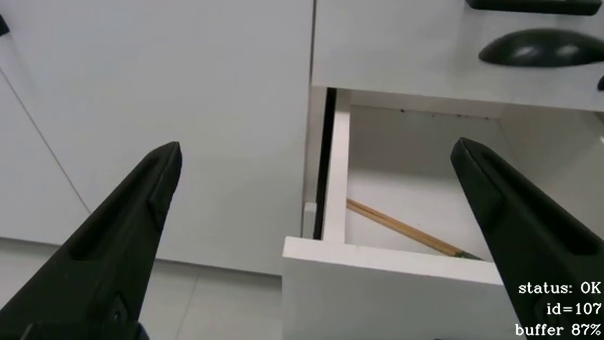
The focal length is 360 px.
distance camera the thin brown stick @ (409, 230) about 483 millimetres
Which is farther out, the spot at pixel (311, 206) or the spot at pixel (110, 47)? the spot at pixel (311, 206)
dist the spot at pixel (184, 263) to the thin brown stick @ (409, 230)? about 499 millimetres
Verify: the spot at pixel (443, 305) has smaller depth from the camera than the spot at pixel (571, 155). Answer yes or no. yes
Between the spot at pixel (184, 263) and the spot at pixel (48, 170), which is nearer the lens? the spot at pixel (48, 170)
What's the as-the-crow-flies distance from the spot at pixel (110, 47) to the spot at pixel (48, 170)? about 280 millimetres
